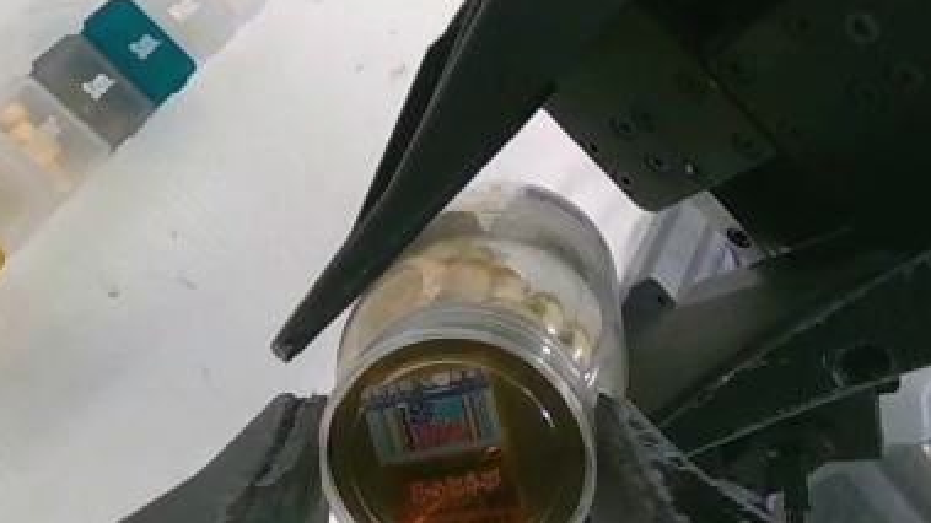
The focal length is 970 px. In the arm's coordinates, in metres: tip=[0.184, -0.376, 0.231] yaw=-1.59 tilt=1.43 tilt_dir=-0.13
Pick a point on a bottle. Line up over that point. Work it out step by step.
Bottle: at (480, 352)
Spot straight below the gripper: (463, 415)
Offset right in the image ≈ -0.011 m
Offset up in the image ≈ 0.001 m
Image right, in the arm's axes = (cos(yaw), sin(yaw)) = (cos(-1.59), sin(-1.59)) = (-0.019, -1.000)
Image up, in the arm's axes = (-sin(yaw), cos(yaw)) = (1.000, -0.019)
Move = offset right × image right + offset up × image up = -0.011 × (-0.019, -1.000) + 0.001 × (1.000, -0.019) = (0.001, 0.011) m
New position = tip + move = (0.184, -0.376) + (0.001, 0.011) = (0.185, -0.365) m
Length of the move = √(0.001² + 0.011²) = 0.011 m
Lined up before the move (within 0.02 m)? 0.011 < 0.02, so yes
